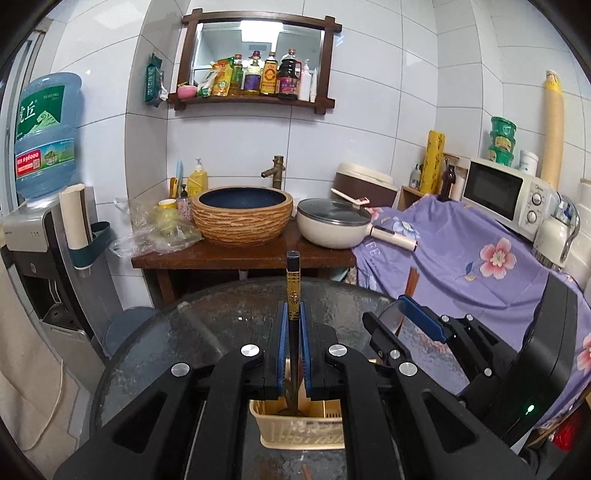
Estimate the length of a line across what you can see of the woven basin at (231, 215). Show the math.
Physical span ~ 34.2 cm
Opposite edges: (193, 216), (290, 216)
Apparent span = 290 - 193 = 97 px
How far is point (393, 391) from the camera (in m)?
0.06
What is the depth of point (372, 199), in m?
0.93
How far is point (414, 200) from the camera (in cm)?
114.1
